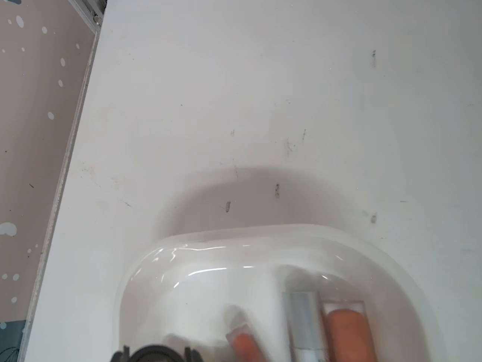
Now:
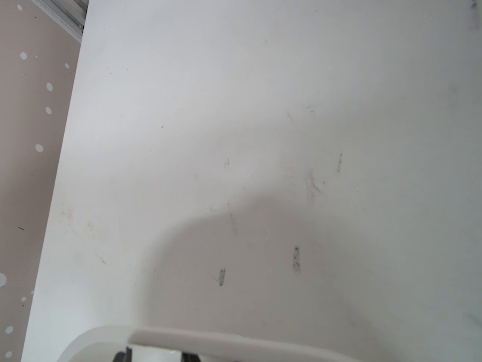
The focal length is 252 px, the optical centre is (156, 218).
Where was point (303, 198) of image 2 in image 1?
[283, 155]
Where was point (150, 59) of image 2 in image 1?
[170, 53]
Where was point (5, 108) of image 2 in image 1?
[26, 74]
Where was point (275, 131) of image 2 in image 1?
[266, 114]
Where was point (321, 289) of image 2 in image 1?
[291, 208]
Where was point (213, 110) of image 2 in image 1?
[223, 97]
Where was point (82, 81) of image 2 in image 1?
[102, 61]
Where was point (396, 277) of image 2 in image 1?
[331, 196]
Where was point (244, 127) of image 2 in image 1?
[245, 109]
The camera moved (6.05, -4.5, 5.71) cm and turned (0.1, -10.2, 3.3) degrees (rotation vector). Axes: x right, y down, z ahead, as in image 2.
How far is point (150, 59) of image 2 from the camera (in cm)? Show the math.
Match in image 1: (170, 53)
Lens distortion: small, but non-square pixels can throw off triangulation
Depth by eye ≈ 21.7 cm
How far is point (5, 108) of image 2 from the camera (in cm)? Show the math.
Match in image 1: (26, 74)
Lens distortion: small, but non-square pixels can throw off triangulation
Depth by eye ≈ 29.8 cm
